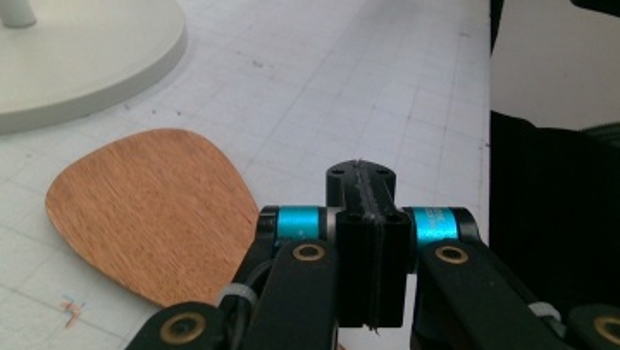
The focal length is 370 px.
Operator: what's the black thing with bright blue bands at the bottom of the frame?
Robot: It's the robot's gripper.
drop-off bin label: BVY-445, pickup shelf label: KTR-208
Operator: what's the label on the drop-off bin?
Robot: The drop-off bin is labelled BVY-445.
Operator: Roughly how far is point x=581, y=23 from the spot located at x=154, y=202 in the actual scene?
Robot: 2819 mm
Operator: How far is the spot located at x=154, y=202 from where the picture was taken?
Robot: 162 mm
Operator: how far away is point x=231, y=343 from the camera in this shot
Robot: 53 mm
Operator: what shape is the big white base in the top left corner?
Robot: It's round, like a flat disc.
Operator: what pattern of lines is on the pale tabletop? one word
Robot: Grid
